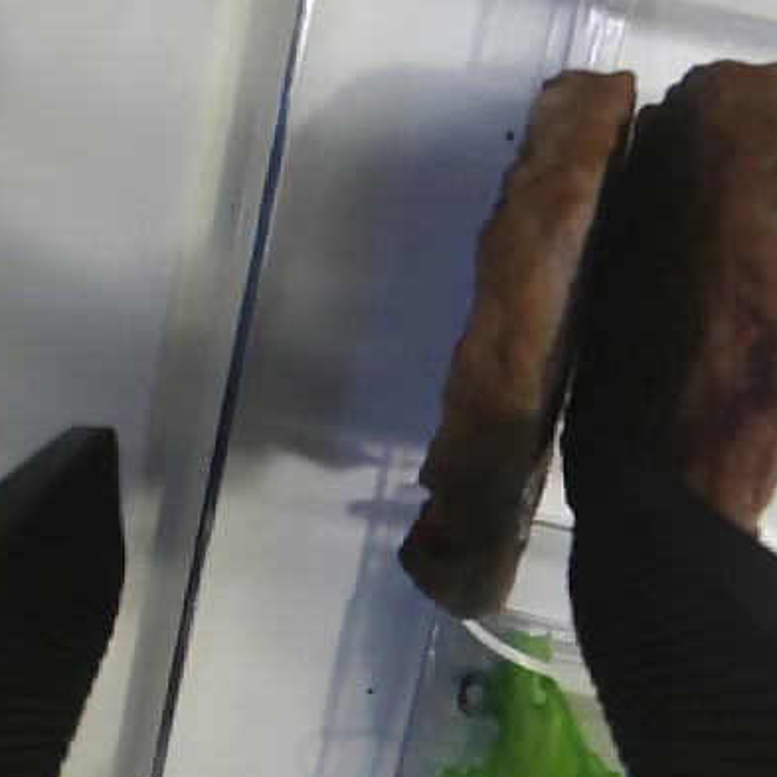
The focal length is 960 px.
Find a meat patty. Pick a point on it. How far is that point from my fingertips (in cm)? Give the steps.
Where the fingertips would meet: pixel (357, 482), depth ≈ 12.2 cm
Meat patty: pixel (485, 467), depth ≈ 13.4 cm
Forward = object depth − fingertip depth = 13.4 − 12.2 = 1.2 cm
Right of the fingertips ≈ 1.8 cm
Down from the fingertips ≈ 0.0 cm
Straight-line distance = √(forward² + right² + down²) = √(1.2² + 1.8² + 0.0²) = 2.2 cm
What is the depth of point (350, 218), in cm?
21.7
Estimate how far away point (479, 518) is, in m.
0.136
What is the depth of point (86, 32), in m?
0.211
